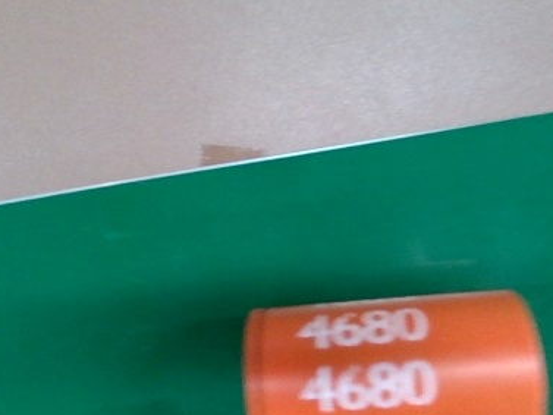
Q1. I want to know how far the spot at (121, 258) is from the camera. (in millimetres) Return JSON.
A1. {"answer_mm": 193}

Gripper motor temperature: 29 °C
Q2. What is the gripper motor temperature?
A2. The gripper motor temperature is 29 °C.

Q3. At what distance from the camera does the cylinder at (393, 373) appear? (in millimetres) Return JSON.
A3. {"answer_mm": 142}

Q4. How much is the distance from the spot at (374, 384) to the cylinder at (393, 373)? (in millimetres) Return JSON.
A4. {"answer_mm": 6}

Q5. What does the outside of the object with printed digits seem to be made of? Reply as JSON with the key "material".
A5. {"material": "plastic"}

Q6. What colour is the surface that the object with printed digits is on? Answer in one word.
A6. Green

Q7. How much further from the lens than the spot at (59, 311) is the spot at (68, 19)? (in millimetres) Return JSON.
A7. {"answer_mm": 72}

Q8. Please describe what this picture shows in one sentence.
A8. An orange cylinder printed with "4680" in white lies on a flat green surface, with a plain beige area beyond its edge.

